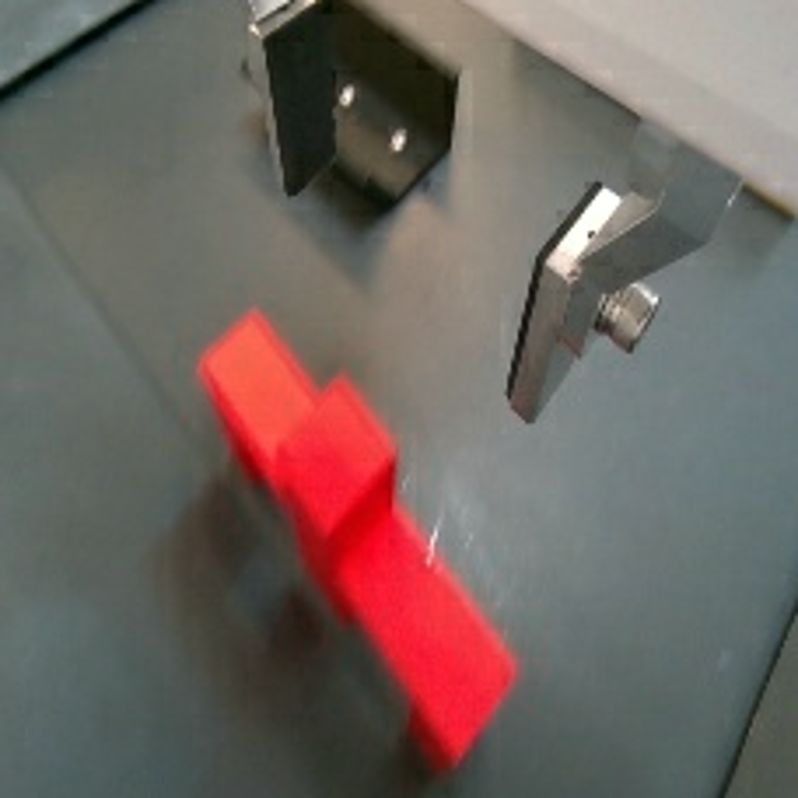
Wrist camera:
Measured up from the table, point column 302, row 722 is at 3.9 cm.
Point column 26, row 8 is 2.8 cm above the table.
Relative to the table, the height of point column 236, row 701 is 5.2 cm.
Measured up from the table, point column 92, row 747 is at 8.5 cm.
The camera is 27.0 cm above the table.
